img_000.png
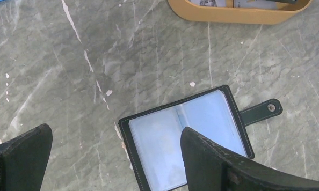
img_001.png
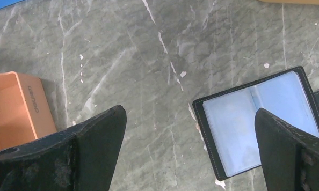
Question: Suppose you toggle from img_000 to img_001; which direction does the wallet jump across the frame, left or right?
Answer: right

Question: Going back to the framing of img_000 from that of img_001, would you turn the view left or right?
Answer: right

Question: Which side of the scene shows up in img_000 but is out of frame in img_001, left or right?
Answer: right

